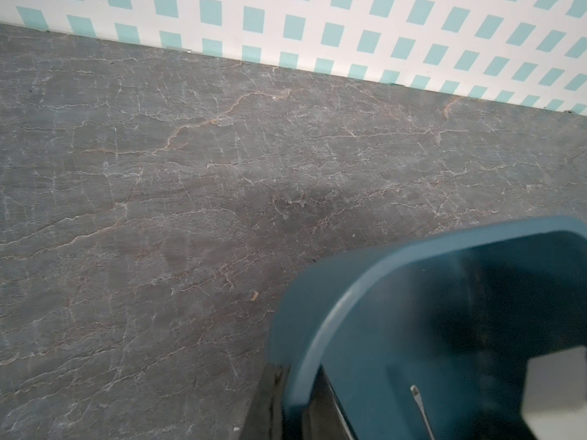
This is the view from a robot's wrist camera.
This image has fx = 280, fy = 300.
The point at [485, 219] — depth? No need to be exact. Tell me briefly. Somewhere near 14 inches.
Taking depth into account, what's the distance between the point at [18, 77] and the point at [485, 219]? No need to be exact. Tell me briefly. The distance is about 23 inches.
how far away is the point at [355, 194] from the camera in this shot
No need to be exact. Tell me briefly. I'd estimate 13 inches.
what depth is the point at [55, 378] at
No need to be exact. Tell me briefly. Close to 7 inches.
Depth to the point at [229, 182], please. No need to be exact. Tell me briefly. That's 12 inches.
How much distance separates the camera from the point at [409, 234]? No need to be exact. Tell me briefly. 13 inches, roughly.
